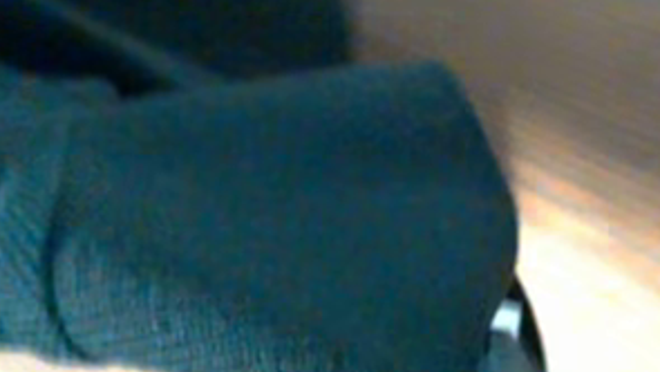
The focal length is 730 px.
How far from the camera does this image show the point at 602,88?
1.144 ft

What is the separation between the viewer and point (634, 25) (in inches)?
13.67

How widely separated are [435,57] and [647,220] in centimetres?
14.2

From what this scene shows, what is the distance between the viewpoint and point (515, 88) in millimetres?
368

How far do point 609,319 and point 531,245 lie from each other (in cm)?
5.1

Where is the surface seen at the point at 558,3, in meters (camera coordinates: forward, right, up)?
(0.367, 0.121, 0.097)

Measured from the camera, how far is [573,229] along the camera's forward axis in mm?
342

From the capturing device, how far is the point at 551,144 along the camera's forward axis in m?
0.355

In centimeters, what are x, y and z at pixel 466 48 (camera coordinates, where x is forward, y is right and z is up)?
(38.5, 7.4, 7.5)

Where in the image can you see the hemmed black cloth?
[200, 229]

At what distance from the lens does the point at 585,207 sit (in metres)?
0.342

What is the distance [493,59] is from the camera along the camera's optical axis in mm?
377

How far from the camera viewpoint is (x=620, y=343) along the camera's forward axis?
32.4 cm
